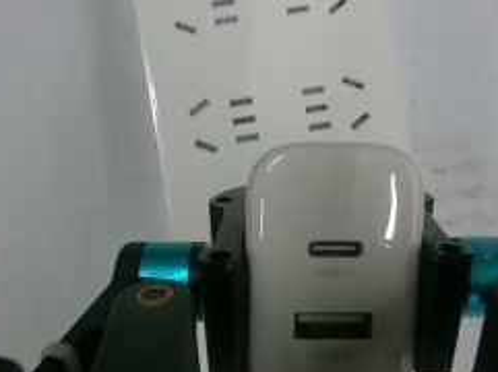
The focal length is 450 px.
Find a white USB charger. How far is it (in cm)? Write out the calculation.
Pixel: (331, 280)
Edges: (251, 286), (416, 286)
Size in the image = 416 − 251 = 165 px
True size ≈ 3.2 cm
Depth = focal length × true size / size in the image = 450 × 3.2 / 165 = 8.7 cm
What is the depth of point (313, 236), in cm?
8.5
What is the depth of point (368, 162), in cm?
8.4
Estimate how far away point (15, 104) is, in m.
0.179
